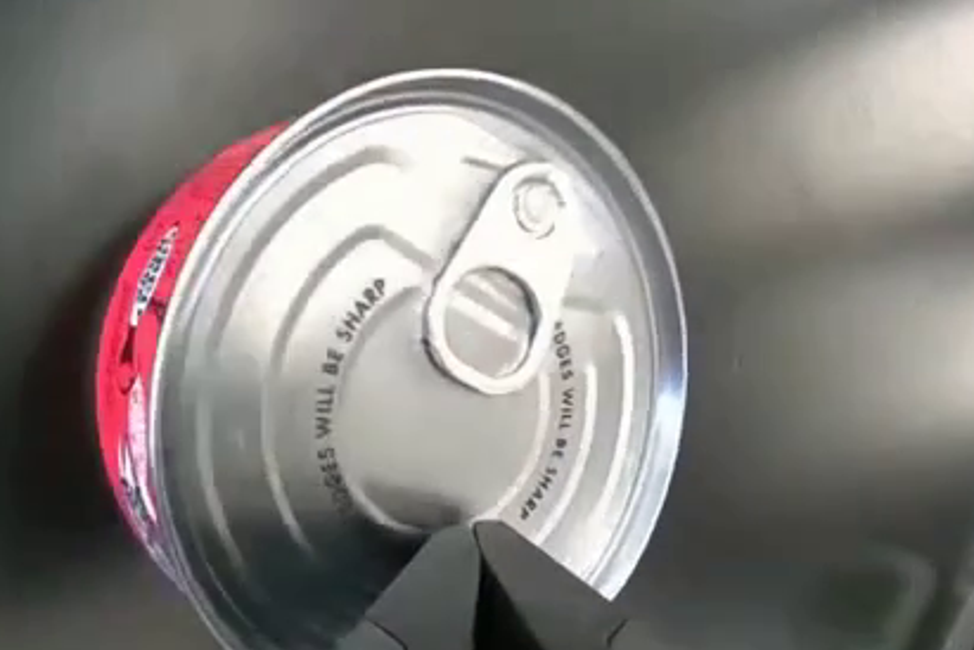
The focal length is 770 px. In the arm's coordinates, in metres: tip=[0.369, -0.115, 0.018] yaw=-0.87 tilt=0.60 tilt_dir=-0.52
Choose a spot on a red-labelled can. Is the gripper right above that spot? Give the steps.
Red-labelled can: at (392, 383)
Going straight down, the gripper lands at: (374, 514)
Gap right in the image ≈ -0.012 m (measured in the arm's xy plane; from this camera angle, the point appears right of the landing spot)
Gap up in the image ≈ 0.026 m
Image right, in the arm's axes = (cos(yaw), sin(yaw)) = (cos(-0.87), sin(-0.87)) = (0.645, -0.764)
Image up, in the arm's axes = (-sin(yaw), cos(yaw)) = (0.764, 0.645)
Move = gap right * image right + gap up * image up = -0.012 * (0.645, -0.764) + 0.026 * (0.764, 0.645) = (0.012, 0.026) m
New position = tip + move = (0.369, -0.115) + (0.012, 0.026) = (0.381, -0.089) m
Length of the move = sqrt(0.012^2 + 0.026^2) = 0.029 m
Lined up (within 0.02 m)? 0.029 >= 0.02, so no
